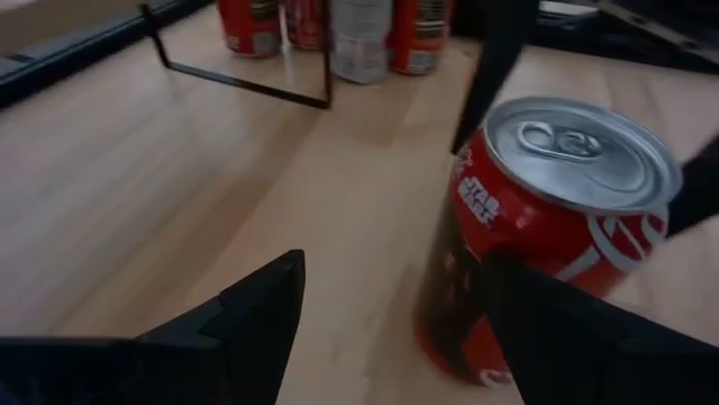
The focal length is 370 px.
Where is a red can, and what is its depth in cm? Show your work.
Position in the image: (416, 26)
Edge pixels: (389, 37), (446, 37)
Size in pixels = 446 - 389 = 57 px
True size: about 5.7 cm
Depth = focal length * true size / size in pixels = 370 * 5.7 / 57 = 37.0 cm
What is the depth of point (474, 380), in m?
0.171
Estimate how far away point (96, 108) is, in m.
0.332
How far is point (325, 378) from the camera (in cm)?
17.6
